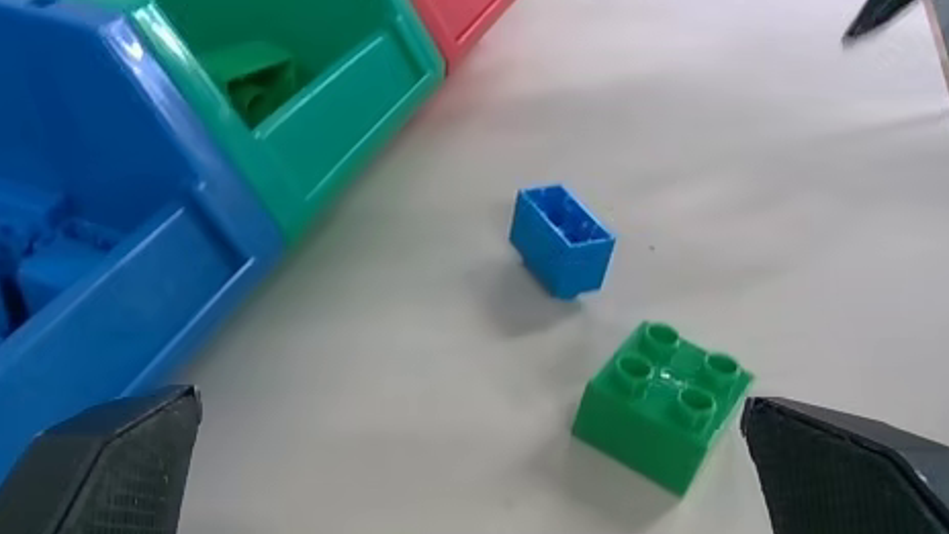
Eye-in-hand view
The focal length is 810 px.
Please check if the studded green block at (663, 406)'s width goes beyond 1.8 cm. Return a boolean.
=> true
Work out how far the studded green block at (663, 406) is from the camera's viewpoint. Round it.
=> ~19 cm
